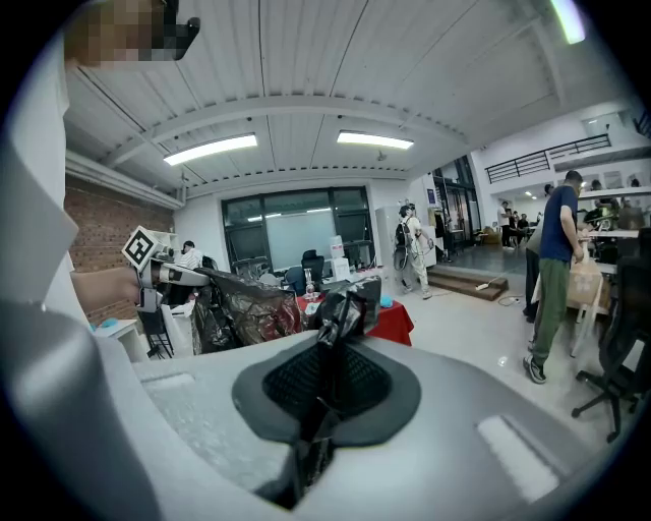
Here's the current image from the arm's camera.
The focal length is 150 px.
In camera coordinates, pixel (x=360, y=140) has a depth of one hundred seventy-six centimetres.
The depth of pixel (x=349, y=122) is one hundred seventy-eight centimetres.
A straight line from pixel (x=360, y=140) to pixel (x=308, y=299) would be two hundred seven centimetres long.
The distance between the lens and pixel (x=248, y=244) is three hundred thirty-four centimetres.
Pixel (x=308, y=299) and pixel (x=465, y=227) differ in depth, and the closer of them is pixel (x=308, y=299).
